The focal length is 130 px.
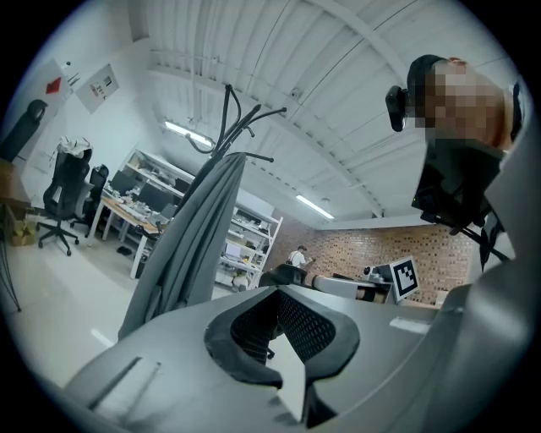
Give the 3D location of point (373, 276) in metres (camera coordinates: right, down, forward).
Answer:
(0.188, 0.110, 0.194)

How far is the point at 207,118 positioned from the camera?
195.3cm

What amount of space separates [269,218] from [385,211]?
274.0 cm

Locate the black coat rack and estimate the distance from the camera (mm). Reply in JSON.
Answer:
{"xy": [233, 110], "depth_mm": 1662}

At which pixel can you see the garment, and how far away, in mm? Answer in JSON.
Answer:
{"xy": [190, 245], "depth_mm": 266}

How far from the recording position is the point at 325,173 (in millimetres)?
2316

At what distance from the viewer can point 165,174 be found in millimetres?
2964

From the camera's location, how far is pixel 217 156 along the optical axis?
0.405m

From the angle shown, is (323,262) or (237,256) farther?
(323,262)

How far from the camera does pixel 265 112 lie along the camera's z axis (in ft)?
4.792

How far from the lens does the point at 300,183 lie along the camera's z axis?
9.683 ft

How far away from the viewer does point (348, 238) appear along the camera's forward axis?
3004mm

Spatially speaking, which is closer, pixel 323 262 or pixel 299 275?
pixel 299 275

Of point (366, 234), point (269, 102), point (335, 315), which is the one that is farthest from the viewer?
point (366, 234)

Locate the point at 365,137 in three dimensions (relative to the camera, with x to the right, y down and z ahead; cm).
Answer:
(121.1, -107.2, 130.3)

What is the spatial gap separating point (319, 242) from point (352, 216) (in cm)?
128.1

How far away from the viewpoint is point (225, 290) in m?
2.303

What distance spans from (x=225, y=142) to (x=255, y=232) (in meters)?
2.429

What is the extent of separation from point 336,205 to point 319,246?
1.440 m
